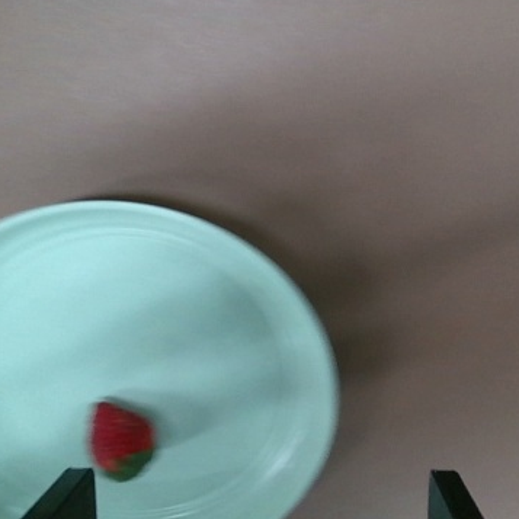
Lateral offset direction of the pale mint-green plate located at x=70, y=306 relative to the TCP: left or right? Hmm, left.
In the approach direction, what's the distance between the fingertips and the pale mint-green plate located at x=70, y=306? About 0.100 m along the axis.
